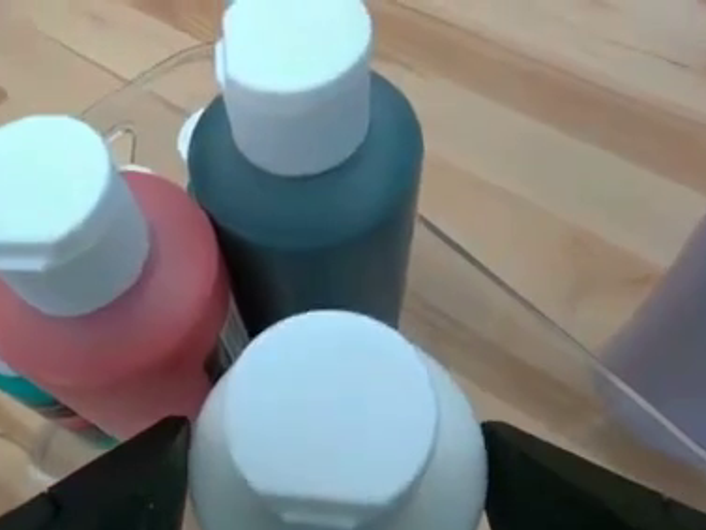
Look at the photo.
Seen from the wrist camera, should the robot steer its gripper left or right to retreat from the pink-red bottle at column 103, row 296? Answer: right
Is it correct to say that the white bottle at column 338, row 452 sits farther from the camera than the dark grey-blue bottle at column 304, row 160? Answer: no
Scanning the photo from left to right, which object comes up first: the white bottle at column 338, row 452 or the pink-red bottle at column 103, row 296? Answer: the pink-red bottle
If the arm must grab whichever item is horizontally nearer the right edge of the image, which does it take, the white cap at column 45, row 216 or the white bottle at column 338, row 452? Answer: the white bottle
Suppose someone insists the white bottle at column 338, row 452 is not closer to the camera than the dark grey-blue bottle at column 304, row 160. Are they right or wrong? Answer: wrong
